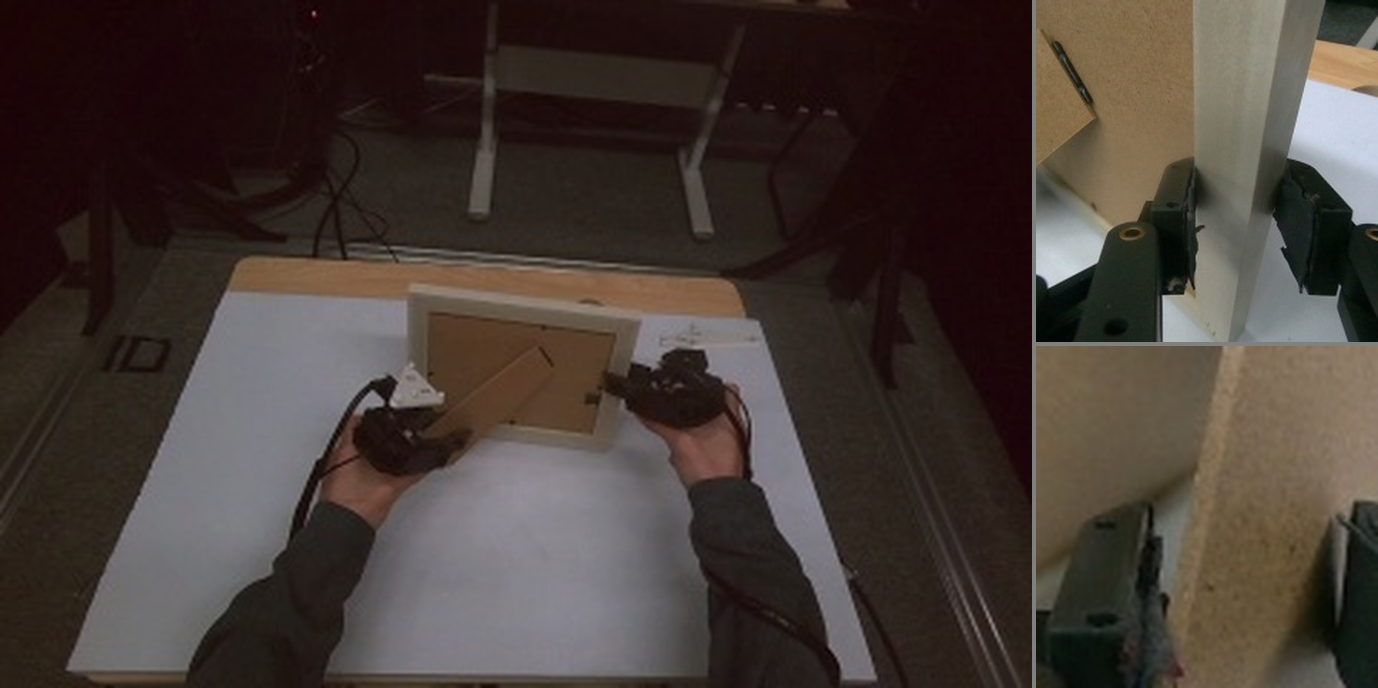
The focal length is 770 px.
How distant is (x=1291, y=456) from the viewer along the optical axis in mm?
91

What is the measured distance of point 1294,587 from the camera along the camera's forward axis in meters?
0.094

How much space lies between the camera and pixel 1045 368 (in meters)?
0.111

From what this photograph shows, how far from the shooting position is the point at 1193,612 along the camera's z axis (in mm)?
75

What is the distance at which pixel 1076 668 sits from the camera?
0.073 meters

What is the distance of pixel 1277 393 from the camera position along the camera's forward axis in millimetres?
85

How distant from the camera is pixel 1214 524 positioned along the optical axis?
0.077 metres

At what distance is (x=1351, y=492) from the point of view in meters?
0.110

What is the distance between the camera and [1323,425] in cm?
9.7
